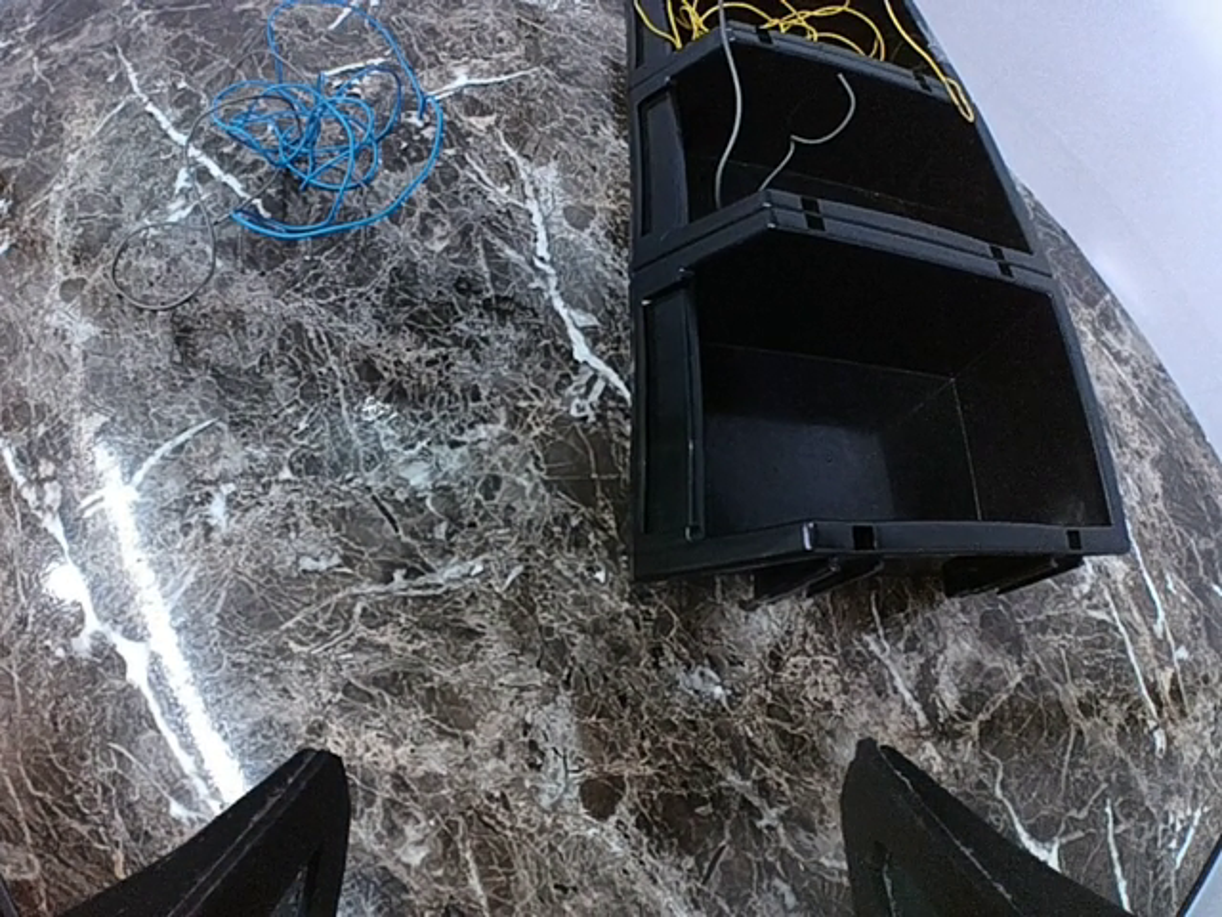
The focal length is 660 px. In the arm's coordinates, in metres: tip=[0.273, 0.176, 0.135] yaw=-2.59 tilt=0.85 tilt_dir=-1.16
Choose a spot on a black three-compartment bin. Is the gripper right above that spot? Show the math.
Black three-compartment bin: pixel (867, 402)
Spot straight below the gripper: (535, 752)
Error right in the image ≈ 0.143 m
Error up in the image ≈ 0.143 m
Image right, in the arm's axes = (cos(yaw), sin(yaw)) = (cos(-2.59), sin(-2.59)) = (-0.852, -0.524)
Image up, in the arm's axes = (-sin(yaw), cos(yaw)) = (0.524, -0.852)
Move = error right × image right + error up × image up = 0.143 × (-0.852, -0.524) + 0.143 × (0.524, -0.852) = (-0.047, -0.197) m
Goal = tip + move = (0.273, 0.176) + (-0.047, -0.197) = (0.226, -0.021) m
Distance to move = √((-0.047)² + (-0.197)²) = 0.203 m
Lined up (within 0.02 m)? 0.203 ≥ 0.02, so no
